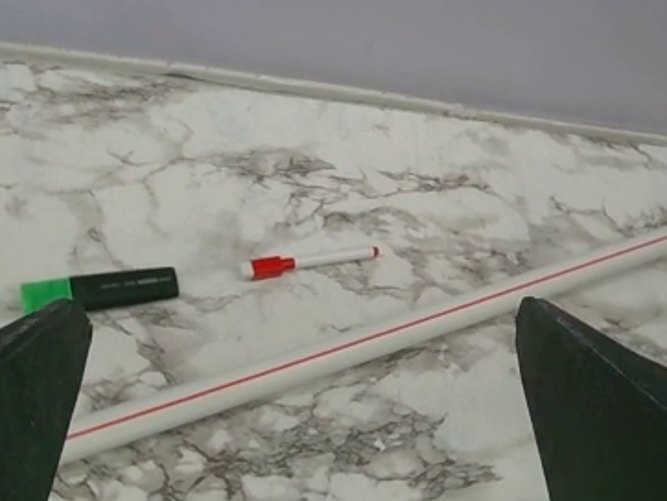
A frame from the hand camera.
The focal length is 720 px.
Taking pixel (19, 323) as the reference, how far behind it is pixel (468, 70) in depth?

20.5 in.

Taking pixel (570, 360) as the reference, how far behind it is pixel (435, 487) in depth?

15.4 in.

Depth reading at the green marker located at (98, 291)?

19.6 in.

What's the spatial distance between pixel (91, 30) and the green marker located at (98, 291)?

9.2 in.

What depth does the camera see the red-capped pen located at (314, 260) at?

22.1 in.

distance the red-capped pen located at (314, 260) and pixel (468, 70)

9.3 in.

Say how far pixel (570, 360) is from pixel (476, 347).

18.1 in.

